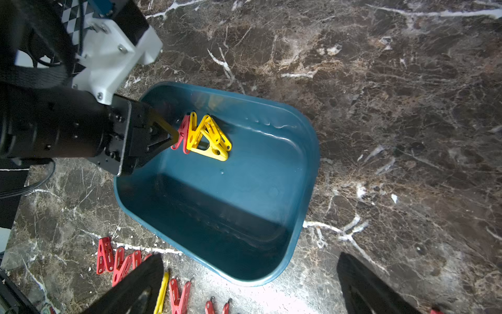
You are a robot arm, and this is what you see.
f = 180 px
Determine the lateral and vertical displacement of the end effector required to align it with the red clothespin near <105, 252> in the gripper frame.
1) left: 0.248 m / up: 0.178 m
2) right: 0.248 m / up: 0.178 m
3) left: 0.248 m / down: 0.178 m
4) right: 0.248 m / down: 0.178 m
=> 3
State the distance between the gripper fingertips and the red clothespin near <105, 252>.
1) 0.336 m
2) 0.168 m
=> 1
